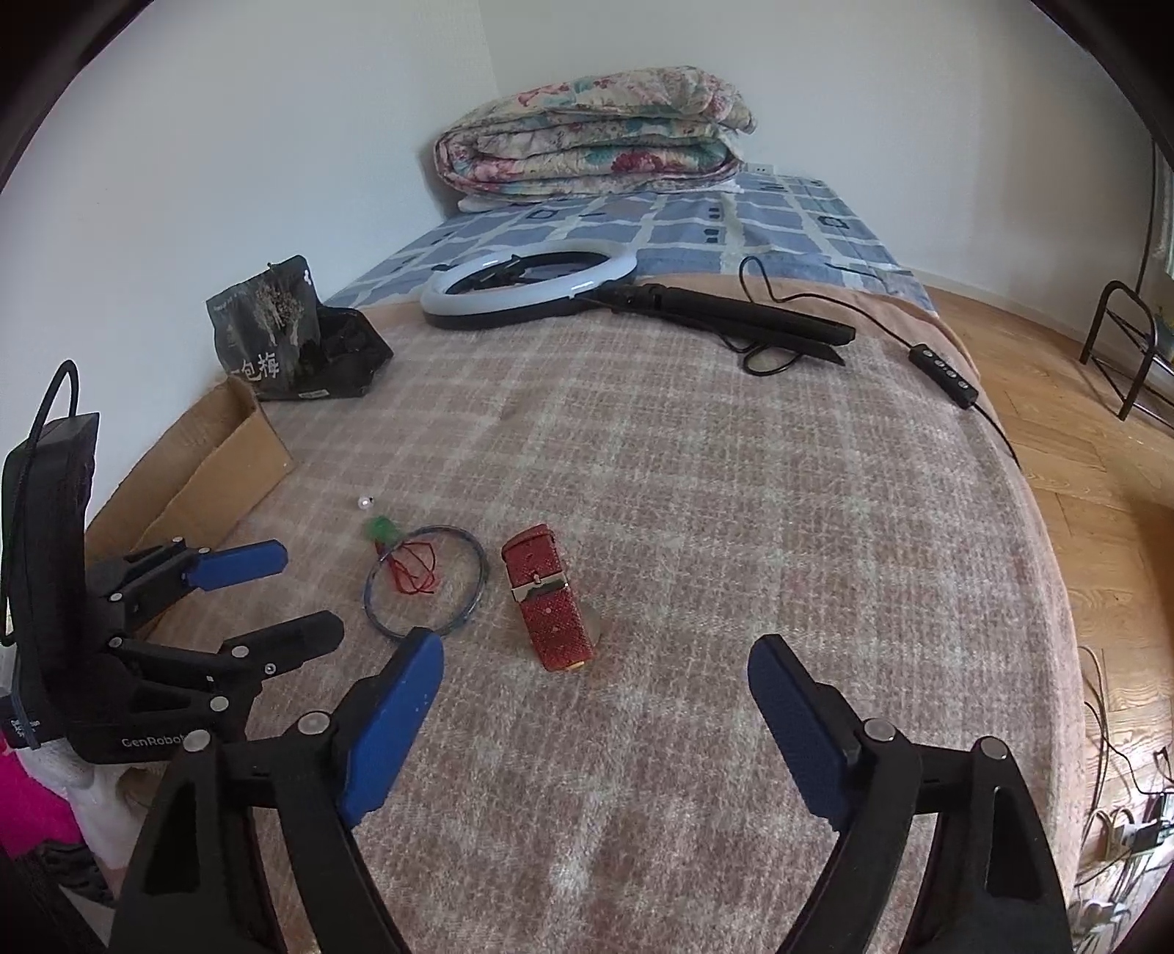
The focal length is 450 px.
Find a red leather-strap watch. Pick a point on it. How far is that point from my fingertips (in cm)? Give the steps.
Where the fingertips would meet: at (594, 635), depth ≈ 12.9 cm
Red leather-strap watch: at (549, 601), depth ≈ 15.3 cm
Forward = object depth - fingertip depth = 15.3 - 12.9 = 2.4 cm
Right of the fingertips ≈ -1.6 cm
Down from the fingertips ≈ -0.5 cm
Total distance = √(forward² + right² + down²) = √(2.4² + (-1.6)² + (-0.5)²) = 2.9 cm
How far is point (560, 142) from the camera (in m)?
0.779
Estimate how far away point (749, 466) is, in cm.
24.5
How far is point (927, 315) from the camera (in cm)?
34.6
